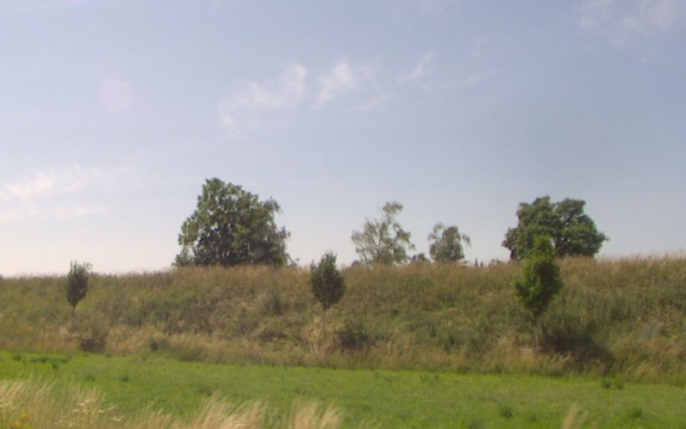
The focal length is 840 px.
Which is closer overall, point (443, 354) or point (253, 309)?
point (443, 354)

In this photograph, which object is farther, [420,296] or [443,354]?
[420,296]

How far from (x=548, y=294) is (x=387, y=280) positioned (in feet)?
39.2

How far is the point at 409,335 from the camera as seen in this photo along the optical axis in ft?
155

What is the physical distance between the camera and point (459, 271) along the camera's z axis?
52.8m

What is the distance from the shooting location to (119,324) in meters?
54.4

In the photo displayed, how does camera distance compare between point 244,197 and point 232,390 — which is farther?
point 244,197

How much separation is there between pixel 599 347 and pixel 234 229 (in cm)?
3526

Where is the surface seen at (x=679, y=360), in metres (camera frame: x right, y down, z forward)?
(15.13, 6.60, 41.49)

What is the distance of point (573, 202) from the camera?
68.0 meters

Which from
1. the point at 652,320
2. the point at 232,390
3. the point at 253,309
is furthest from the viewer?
the point at 253,309

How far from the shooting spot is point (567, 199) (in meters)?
68.6

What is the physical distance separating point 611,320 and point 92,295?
1365 inches

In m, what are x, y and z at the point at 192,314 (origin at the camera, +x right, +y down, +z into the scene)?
(-9.93, 6.23, 54.51)

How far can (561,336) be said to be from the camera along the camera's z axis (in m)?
44.4

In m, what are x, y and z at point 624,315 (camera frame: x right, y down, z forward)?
(13.85, 5.01, 45.25)

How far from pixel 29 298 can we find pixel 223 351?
21.2 m

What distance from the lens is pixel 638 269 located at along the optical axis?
48623 millimetres

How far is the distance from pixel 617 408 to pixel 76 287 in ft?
123

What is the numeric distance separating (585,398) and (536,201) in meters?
39.1

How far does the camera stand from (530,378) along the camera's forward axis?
41823 mm

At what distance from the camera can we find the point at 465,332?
45661mm

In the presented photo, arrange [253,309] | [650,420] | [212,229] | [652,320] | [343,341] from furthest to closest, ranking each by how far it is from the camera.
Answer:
[212,229] → [253,309] → [343,341] → [652,320] → [650,420]
